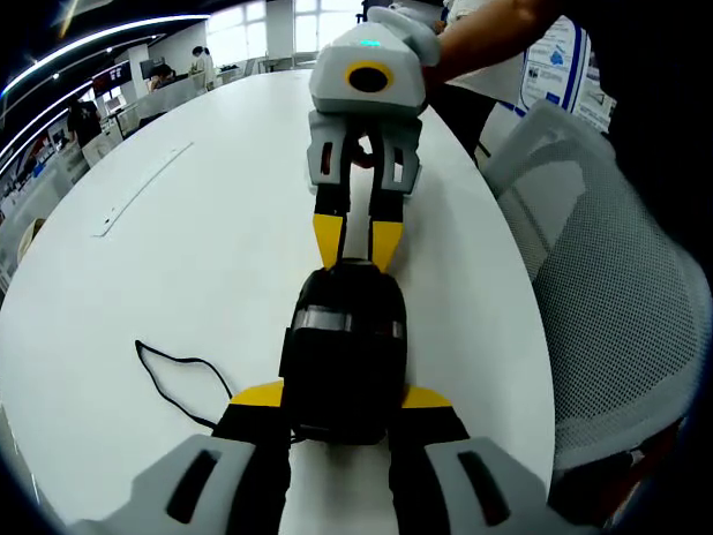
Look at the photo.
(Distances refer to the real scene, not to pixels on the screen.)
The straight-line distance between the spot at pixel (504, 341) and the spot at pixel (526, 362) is 3.0 cm.
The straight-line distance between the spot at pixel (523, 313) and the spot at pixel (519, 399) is 8.4 cm.
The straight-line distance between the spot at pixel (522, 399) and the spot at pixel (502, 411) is 2.3 cm.
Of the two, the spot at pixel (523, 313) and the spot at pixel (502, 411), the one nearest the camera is the spot at pixel (502, 411).
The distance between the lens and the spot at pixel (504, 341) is 17.1 cm.
